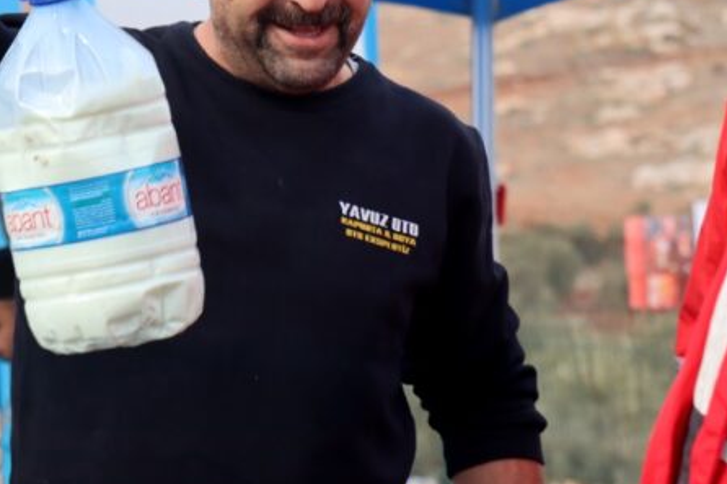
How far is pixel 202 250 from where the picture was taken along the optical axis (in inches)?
121

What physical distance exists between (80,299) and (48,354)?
1.38 ft

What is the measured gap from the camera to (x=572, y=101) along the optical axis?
3363cm

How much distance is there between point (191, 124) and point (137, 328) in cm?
47

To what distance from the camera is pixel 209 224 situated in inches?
121

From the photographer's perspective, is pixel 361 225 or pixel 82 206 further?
pixel 361 225

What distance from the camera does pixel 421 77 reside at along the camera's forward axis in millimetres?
34207

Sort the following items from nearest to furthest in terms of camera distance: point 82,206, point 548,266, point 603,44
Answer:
point 82,206 < point 548,266 < point 603,44

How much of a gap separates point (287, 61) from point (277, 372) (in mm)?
480

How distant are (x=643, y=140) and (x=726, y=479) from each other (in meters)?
30.9

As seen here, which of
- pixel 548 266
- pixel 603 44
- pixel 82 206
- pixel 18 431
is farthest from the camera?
pixel 603 44

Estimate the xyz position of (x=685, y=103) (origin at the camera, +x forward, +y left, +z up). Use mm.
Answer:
(33067, -5213, 2252)

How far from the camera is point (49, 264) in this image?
103 inches

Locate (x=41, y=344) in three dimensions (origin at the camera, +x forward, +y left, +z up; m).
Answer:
(2.90, 0.46, -0.15)

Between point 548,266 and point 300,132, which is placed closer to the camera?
point 300,132

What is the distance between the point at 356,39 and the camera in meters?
3.24

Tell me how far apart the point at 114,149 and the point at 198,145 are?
17.1 inches

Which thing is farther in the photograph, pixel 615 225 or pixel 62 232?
pixel 615 225

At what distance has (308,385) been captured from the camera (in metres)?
3.09

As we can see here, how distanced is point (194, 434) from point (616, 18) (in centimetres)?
3277

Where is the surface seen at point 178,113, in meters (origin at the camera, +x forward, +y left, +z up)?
(3.15, 0.29, 0.20)

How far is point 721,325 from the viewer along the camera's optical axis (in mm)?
2213

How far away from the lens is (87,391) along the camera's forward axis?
304 centimetres
